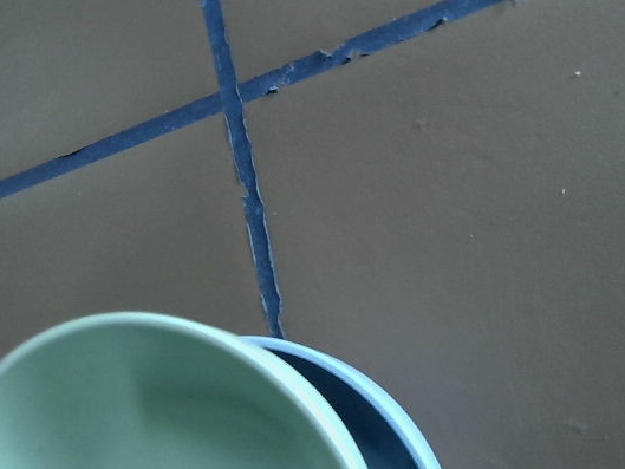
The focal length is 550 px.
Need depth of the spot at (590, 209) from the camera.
It's 19.6 cm away.
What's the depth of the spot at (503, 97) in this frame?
It's 21.0 cm away.
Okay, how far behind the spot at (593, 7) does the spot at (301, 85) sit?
Just about 4.3 cm.
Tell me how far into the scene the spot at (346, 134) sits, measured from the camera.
I'd say 23.4 cm.
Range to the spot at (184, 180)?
Its depth is about 26.4 cm.
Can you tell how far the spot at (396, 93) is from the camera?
It's 22.7 cm away.
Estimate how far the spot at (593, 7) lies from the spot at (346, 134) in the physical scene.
roughly 10.4 cm
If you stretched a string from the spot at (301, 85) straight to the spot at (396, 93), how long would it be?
Straight line: 4.4 cm.
